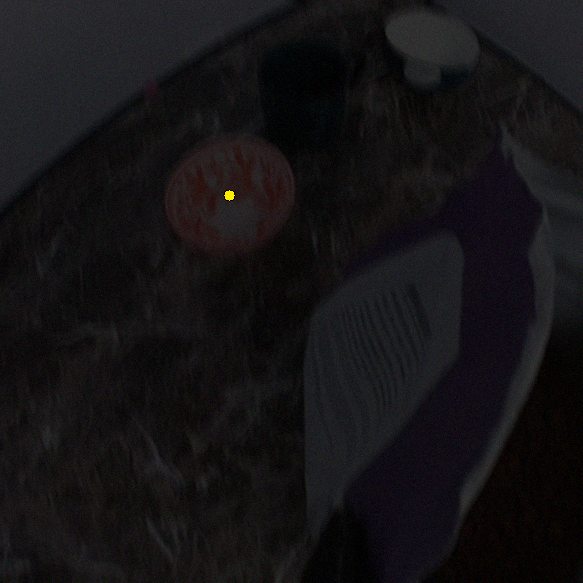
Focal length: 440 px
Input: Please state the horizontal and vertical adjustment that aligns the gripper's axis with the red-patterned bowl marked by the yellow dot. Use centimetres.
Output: left by 12.6 cm, up by 0.6 cm
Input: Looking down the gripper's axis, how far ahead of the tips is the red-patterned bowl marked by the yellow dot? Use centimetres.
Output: approximately 34.2 cm
